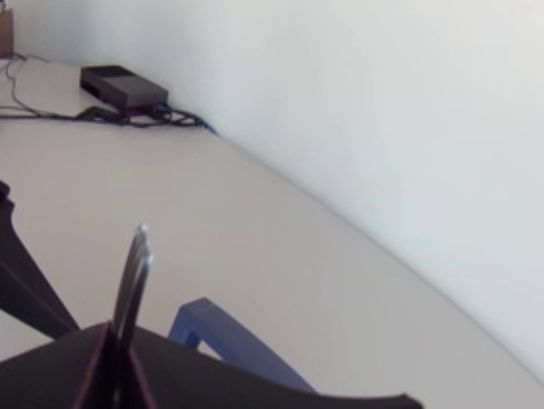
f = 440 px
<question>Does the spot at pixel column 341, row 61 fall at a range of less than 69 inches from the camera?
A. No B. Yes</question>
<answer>B</answer>
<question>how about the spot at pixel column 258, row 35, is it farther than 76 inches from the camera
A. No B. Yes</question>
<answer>A</answer>
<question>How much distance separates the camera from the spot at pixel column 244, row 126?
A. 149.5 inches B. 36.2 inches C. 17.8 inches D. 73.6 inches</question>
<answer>B</answer>
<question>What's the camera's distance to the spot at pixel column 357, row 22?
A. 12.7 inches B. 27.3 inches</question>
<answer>B</answer>
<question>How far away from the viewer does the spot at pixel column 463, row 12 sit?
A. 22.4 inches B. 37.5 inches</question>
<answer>A</answer>
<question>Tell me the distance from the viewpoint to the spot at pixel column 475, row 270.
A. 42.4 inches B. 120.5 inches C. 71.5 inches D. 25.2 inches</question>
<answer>D</answer>
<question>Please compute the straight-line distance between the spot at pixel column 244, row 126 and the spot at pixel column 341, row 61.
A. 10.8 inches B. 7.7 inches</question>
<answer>A</answer>
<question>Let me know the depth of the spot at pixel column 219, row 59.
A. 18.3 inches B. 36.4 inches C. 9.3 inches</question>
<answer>B</answer>
